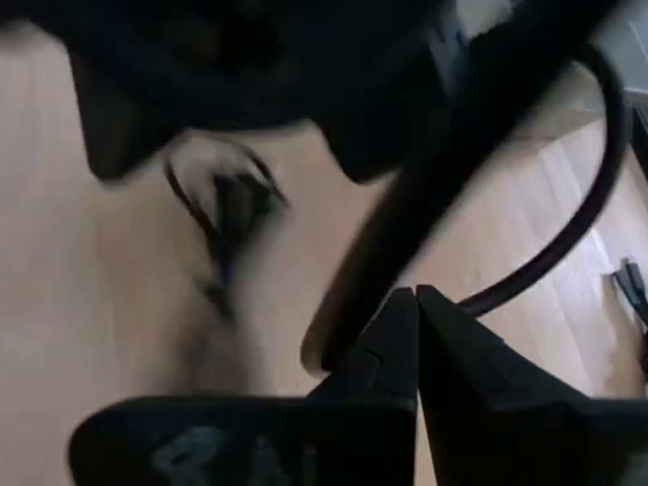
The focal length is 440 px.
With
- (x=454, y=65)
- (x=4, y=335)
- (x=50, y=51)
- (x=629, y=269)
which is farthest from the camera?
(x=629, y=269)

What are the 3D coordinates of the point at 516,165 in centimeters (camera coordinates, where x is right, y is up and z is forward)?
(15.7, 6.3, 34.5)

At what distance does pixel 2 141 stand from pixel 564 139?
1.387 feet

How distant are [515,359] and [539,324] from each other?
253 millimetres

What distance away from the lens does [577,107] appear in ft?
0.993

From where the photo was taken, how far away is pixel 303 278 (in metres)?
0.218

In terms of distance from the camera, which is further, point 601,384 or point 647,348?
point 647,348

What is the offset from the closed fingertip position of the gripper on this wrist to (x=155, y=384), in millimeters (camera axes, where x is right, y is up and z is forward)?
(-84, -35, 64)

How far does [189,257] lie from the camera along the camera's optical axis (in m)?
0.195

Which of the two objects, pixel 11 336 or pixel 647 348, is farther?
pixel 647 348

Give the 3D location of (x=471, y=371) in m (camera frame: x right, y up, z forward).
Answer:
(0.023, -0.020, 0.065)

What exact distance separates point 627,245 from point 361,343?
1.379 ft

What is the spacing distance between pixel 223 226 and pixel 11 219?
77 mm

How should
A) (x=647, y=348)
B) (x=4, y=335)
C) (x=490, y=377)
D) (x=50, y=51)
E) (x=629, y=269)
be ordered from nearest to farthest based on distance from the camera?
(x=490, y=377) < (x=4, y=335) < (x=50, y=51) < (x=647, y=348) < (x=629, y=269)

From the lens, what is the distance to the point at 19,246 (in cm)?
16.8

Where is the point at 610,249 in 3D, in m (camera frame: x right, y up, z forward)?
(0.259, -0.005, 0.373)

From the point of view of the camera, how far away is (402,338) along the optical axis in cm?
7.9

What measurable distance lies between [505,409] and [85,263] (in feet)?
0.548

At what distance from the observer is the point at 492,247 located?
0.294 m

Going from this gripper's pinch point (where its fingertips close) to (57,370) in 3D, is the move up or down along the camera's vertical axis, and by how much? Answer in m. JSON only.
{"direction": "down", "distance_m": 0.025}

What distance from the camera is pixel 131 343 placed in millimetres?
173

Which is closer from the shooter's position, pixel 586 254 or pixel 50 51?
pixel 50 51

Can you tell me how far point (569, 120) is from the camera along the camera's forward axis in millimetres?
328

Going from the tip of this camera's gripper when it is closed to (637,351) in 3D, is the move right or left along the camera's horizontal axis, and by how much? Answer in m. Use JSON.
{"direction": "right", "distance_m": 0.239}

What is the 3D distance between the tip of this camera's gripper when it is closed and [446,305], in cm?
1.5

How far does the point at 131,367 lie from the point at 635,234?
450 mm

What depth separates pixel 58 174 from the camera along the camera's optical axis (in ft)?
0.599
